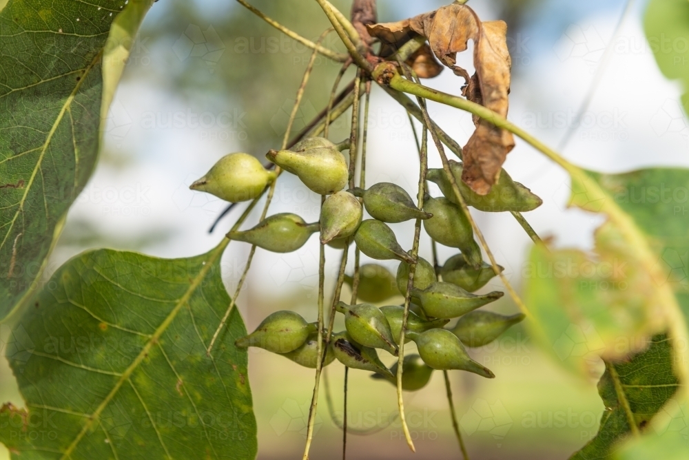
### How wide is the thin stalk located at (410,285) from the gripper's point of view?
2 mm.

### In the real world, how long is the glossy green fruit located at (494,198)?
39 mm.

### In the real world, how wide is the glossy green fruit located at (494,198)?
15 mm.

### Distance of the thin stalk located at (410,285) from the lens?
266 mm.

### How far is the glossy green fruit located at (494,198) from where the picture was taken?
266 mm.

